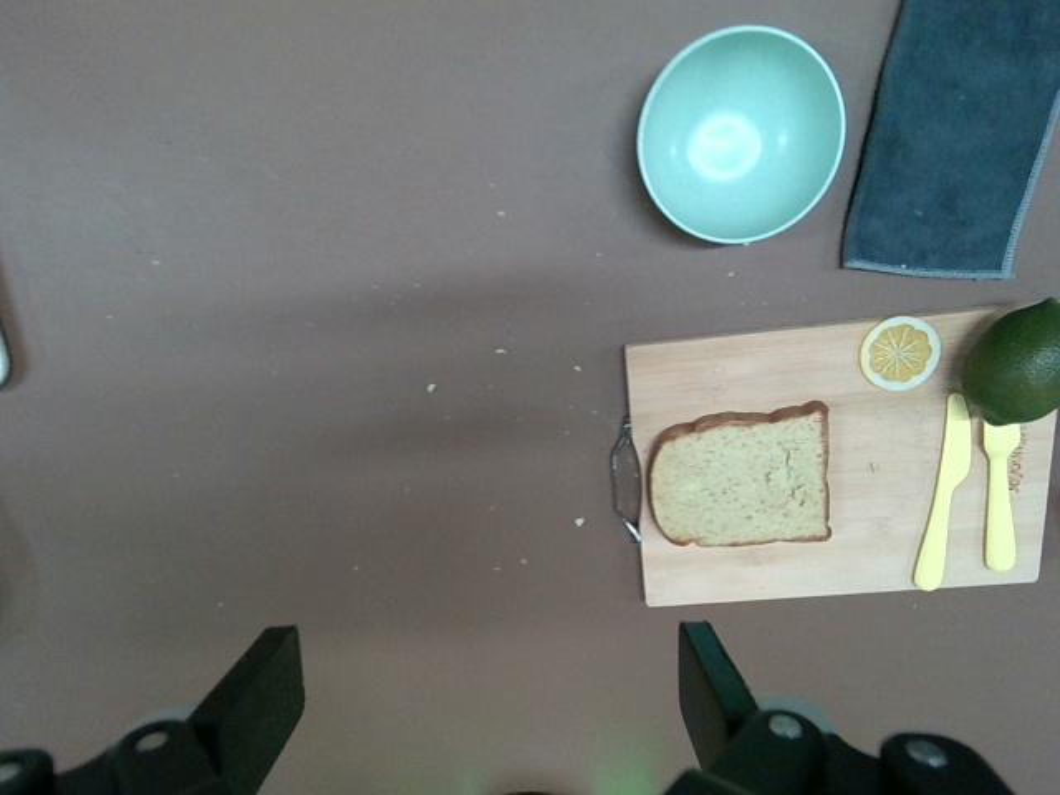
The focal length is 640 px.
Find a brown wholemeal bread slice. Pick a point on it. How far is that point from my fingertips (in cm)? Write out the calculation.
Where the fingertips would meet: at (491, 633), depth ≈ 16.4 cm
Brown wholemeal bread slice: at (737, 479), depth ≈ 51.9 cm
Ahead = object depth − fingertip depth = 51.9 − 16.4 = 35.5 cm
Right of the fingertips ≈ 17.6 cm
Down from the fingertips ≈ 0.5 cm
Distance = √(ahead² + right² + down²) = √(35.5² + 17.6² + 0.5²) = 39.6 cm
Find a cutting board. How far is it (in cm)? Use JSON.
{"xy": [885, 446], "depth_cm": 51.1}
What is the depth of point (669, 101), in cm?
43.9
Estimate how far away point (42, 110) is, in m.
0.495
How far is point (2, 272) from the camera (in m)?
0.534
